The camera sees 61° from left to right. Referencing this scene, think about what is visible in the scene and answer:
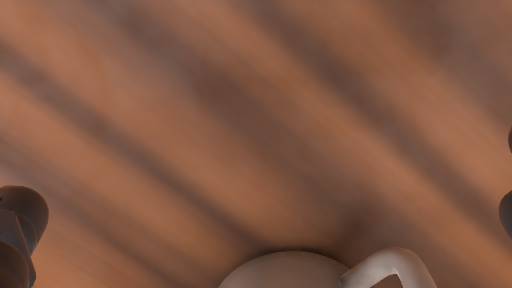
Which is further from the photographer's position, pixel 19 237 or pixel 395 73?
pixel 395 73

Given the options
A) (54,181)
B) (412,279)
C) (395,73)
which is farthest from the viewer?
(54,181)

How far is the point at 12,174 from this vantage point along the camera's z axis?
0.667ft

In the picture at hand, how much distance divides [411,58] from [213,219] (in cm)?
11.5

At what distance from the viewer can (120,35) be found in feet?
0.585

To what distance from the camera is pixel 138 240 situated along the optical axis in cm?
21.6

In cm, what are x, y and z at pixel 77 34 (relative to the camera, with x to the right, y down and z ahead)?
(-7.3, -4.5, 17.8)

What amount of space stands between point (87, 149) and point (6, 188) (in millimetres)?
73

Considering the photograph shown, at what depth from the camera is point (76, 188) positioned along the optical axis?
0.206 meters

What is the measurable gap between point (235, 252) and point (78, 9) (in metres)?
0.131

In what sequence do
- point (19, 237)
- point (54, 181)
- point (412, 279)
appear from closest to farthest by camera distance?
point (19, 237)
point (412, 279)
point (54, 181)

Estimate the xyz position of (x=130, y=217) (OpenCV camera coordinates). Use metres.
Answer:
(-0.061, 0.035, 0.211)

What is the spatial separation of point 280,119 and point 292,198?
4.0 centimetres

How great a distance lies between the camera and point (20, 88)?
0.187m

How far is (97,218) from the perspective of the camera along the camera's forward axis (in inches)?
8.33

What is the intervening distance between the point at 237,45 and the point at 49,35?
0.077m

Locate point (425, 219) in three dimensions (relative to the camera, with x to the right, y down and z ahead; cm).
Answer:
(8.1, 3.6, 20.9)

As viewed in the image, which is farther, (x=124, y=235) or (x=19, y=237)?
(x=124, y=235)

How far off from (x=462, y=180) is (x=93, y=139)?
0.553ft

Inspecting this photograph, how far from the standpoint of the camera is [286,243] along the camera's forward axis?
0.706ft

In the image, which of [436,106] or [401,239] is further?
[401,239]

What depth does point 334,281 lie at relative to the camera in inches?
7.75

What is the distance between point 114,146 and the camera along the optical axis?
0.646ft
